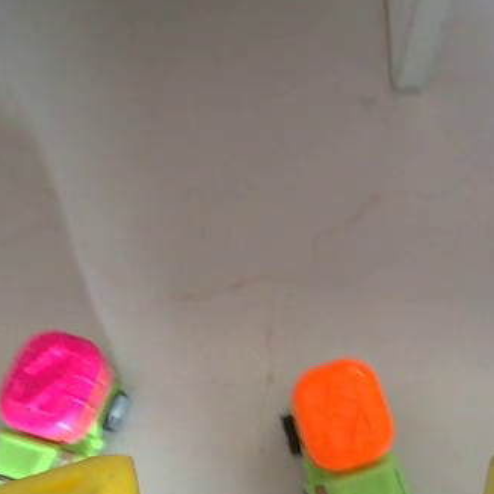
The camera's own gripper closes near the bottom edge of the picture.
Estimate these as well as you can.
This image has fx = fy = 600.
- The pink-top truck at pixel (56,399) right of the gripper? True or false?
= False.
- remaining gripper advance to the orange-top truck at pixel (346,444) in cm? Number only.
= 5.2
- What's the lateral misalignment of the orange-top truck at pixel (346,444) relative to the jaws in cm? Number only. Use signs: + is right.
= +0.9
- What's the along-axis gap between the gripper tips and the pink-top truck at pixel (56,399) in cm? Number only.
= 5.9
